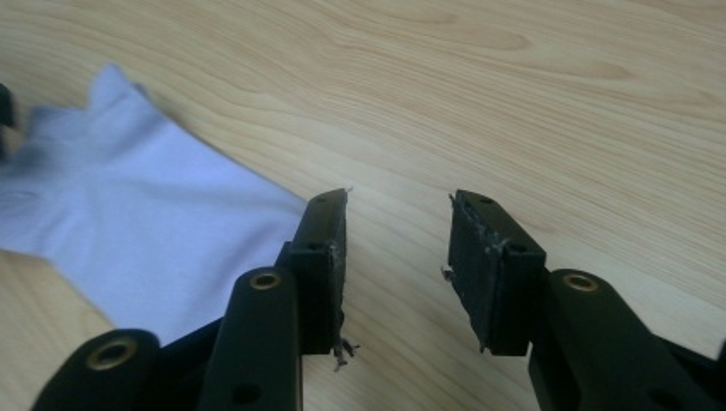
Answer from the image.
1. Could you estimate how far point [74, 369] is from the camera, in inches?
Approximately 2.0 in.
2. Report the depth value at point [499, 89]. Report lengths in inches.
Around 7.1 in.
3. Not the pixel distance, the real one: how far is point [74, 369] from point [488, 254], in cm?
About 7.2 cm.
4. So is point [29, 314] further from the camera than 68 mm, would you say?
yes
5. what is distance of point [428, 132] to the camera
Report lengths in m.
I'd estimate 0.174 m.
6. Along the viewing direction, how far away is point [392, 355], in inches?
It's 5.3 in away.
